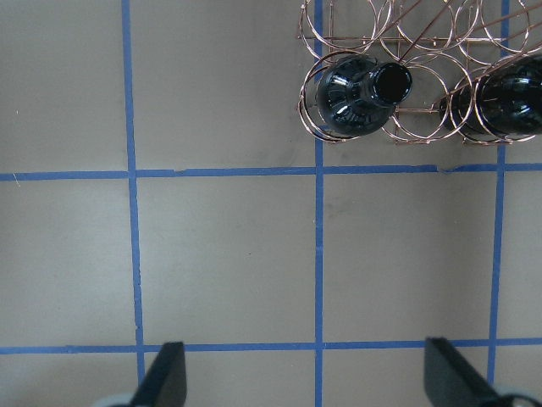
Question: would 0.09 m of forward travel leave the gripper short of the bottle at pixel column 358, row 109
(a) No
(b) Yes
Answer: (b) Yes

Question: lateral delta fingertips to the bottle at pixel column 358, row 109
(a) left by 0.060 m
(b) right by 0.060 m
Answer: (b) right by 0.060 m

